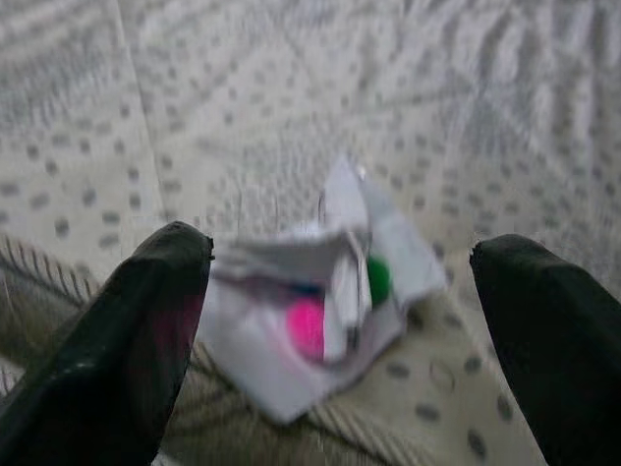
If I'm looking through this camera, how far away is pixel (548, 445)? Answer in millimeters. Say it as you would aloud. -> Seventy-three millimetres.
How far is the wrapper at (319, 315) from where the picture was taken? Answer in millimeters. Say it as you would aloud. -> One hundred thirty-four millimetres.
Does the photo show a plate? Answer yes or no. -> No.
